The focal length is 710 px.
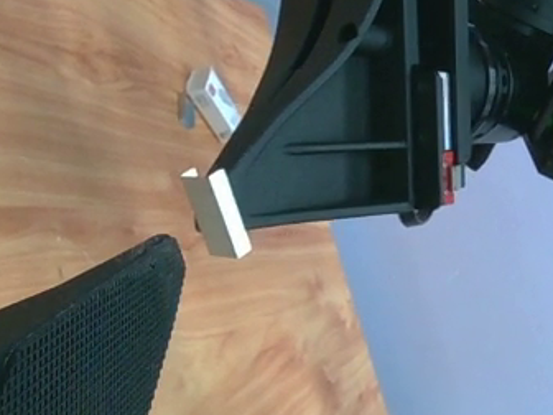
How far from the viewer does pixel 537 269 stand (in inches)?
30.40

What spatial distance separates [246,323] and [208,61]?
23.2 centimetres

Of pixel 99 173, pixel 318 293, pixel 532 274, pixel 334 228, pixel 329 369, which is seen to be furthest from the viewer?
pixel 334 228

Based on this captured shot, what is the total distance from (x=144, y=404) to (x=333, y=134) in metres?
0.129

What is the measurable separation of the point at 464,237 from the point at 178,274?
2.246 ft

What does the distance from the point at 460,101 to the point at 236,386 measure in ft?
0.942

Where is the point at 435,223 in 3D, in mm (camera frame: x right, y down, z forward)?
(185, 18, 810)

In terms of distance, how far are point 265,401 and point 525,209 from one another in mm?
410

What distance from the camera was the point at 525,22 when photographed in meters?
0.296

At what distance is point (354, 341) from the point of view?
75.8 cm

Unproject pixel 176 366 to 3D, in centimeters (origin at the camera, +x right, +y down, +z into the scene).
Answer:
(-5.4, 8.9, 42.1)

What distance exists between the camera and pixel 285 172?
0.750ft

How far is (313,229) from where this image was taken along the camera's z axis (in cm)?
74.9

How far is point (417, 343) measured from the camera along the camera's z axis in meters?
0.820

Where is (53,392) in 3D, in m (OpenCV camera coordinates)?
(-0.029, 0.024, 0.102)

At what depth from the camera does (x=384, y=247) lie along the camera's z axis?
829 mm

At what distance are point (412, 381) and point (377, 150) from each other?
62.3 centimetres

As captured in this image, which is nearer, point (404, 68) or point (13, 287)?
point (404, 68)

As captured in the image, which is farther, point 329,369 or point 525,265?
point 525,265

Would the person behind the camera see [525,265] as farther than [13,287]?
Yes

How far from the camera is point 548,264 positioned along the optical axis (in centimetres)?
76.8

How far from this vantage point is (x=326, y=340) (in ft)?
2.219

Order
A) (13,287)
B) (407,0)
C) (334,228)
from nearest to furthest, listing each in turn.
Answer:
(407,0) < (13,287) < (334,228)
